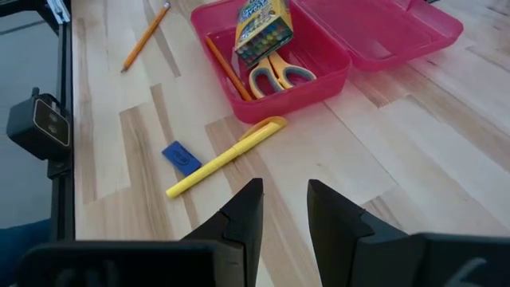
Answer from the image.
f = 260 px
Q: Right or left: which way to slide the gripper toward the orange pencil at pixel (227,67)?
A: Left
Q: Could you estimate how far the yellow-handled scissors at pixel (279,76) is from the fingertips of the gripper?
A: 22.2cm
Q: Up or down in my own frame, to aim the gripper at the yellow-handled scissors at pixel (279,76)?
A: Up
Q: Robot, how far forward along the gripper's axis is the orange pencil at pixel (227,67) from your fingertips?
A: 24.9cm
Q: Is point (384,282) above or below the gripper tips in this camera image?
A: Below
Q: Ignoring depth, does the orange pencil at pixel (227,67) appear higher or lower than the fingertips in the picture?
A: Higher
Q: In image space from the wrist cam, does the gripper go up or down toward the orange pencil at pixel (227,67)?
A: Up
